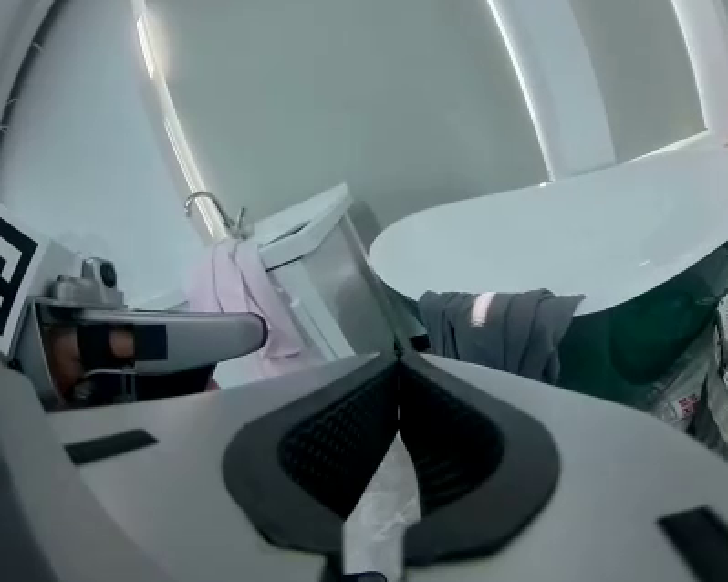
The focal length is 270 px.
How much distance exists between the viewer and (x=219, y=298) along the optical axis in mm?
571

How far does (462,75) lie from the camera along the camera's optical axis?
2.625ft

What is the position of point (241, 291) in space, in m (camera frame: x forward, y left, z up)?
(0.572, 0.254, -0.007)

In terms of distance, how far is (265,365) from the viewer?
624 millimetres

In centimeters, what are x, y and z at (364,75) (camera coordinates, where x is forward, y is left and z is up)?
(86.5, 2.4, 82.3)

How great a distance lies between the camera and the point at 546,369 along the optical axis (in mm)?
310

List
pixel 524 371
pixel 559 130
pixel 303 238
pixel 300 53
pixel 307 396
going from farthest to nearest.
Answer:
pixel 300 53, pixel 559 130, pixel 303 238, pixel 524 371, pixel 307 396

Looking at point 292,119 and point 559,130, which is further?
point 292,119

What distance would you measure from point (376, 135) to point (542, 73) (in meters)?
0.67

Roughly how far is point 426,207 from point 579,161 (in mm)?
635

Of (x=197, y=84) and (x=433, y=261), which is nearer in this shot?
(x=433, y=261)

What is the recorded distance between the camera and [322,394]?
0.08 meters

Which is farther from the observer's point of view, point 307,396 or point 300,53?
point 300,53

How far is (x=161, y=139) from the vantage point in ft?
3.33

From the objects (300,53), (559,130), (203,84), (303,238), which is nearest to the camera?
(303,238)

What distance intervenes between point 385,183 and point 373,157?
11.9 cm

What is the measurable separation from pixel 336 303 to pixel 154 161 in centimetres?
110.9

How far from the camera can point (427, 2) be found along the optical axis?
66.8 centimetres

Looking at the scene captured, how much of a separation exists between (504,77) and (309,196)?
3.161ft

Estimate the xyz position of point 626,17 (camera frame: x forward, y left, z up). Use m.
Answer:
(0.455, -1.079, 1.070)

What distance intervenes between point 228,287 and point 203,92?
107.7 centimetres

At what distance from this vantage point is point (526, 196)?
0.80 meters

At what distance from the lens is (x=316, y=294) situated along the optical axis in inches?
24.91
